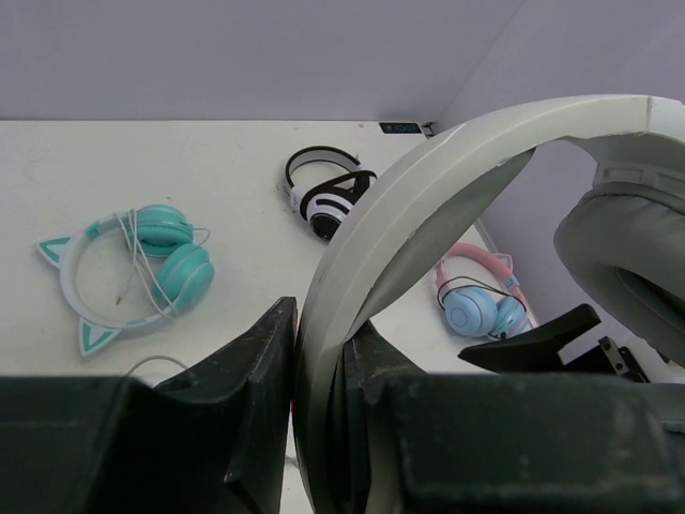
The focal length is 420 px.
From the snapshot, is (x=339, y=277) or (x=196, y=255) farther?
(x=196, y=255)

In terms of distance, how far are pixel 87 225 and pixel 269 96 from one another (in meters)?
0.391

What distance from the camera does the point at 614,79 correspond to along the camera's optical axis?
0.677 m

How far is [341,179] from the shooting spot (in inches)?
27.73

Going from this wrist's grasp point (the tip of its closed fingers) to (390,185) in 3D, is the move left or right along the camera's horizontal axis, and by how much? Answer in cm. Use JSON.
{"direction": "right", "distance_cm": 1.9}

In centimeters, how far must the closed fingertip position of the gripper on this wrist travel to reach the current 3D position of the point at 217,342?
47.8

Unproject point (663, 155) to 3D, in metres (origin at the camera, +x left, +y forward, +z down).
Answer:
(-0.091, 0.115, -0.029)

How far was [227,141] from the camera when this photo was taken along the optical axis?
30.27 inches

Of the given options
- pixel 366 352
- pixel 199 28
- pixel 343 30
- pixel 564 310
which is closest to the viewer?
pixel 366 352

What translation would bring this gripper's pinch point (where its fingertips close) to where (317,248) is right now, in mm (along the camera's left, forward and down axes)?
(24, 574, -37)

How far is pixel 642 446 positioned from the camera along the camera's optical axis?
0.030 metres

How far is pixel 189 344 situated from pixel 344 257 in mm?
526

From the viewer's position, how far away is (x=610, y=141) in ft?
0.378

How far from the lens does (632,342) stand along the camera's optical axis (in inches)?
13.61

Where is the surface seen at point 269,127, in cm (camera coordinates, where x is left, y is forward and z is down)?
(12.8, 82.1, -26.0)

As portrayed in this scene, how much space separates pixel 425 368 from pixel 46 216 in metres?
0.612

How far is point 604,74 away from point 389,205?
79.1 centimetres

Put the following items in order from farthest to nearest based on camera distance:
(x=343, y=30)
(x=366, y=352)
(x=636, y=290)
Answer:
(x=343, y=30)
(x=636, y=290)
(x=366, y=352)

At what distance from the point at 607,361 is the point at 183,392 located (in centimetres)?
38.9

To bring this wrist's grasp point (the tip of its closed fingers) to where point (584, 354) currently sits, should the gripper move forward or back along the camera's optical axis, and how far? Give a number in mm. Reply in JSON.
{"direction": "forward", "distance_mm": 228}

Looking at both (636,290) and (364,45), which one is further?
(364,45)

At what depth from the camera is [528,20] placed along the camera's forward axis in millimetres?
790

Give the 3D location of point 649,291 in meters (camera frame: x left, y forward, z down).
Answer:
(-0.112, 0.147, 0.011)

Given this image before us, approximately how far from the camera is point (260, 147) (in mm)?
790

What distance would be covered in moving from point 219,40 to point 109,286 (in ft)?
1.335

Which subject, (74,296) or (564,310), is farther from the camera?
(564,310)

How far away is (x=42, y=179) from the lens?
0.614 meters
